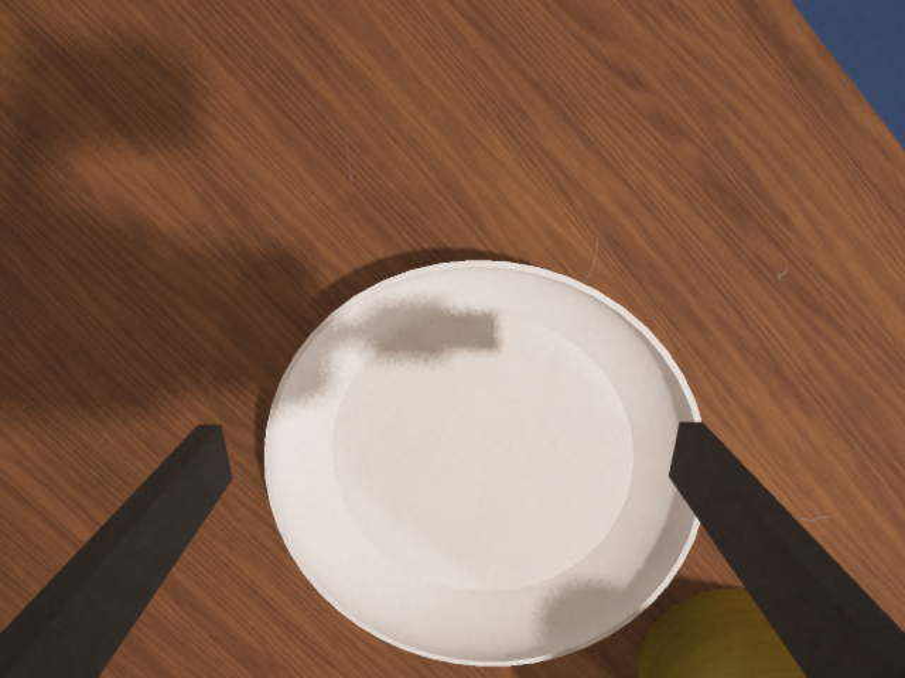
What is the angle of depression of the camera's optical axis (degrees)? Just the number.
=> 77
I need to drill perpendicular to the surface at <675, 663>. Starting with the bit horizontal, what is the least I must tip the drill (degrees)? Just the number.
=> 1
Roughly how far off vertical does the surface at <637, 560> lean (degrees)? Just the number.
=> 51
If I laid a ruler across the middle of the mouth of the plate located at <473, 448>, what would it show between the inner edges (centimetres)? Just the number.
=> 16
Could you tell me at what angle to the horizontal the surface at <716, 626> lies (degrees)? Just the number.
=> 90
